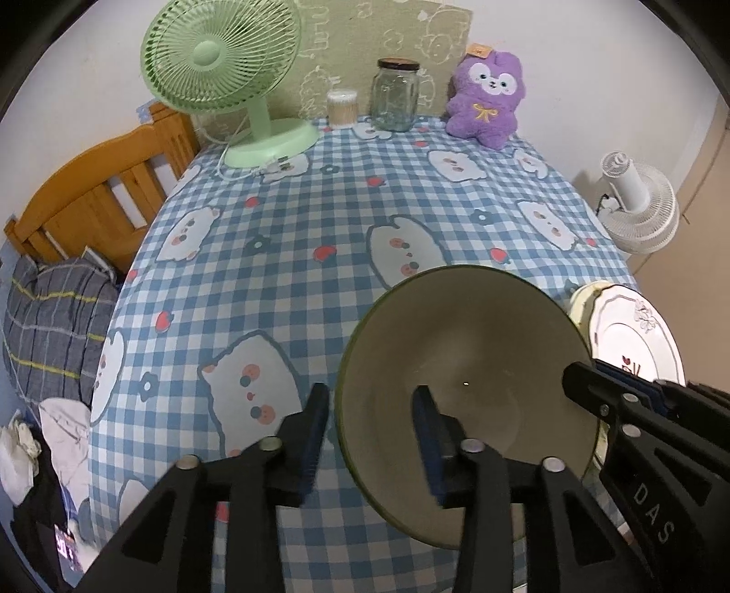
### Which is the far one, the point at 254,157 or the counter near 292,274? Answer in JSON.
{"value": "point at 254,157"}

### What distance is the point at 407,449 from the camera at (metres)? Answer in JSON.
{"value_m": 0.123}

### When you look at this photo, can you tell me which of the two, the point at 569,415 or the point at 239,230, is positioned farther away from the camera that took it? Answer in JSON.
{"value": "point at 239,230"}

### Quick one: depth of the point at 534,103 (metres)? Answer in JSON.
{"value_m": 0.414}

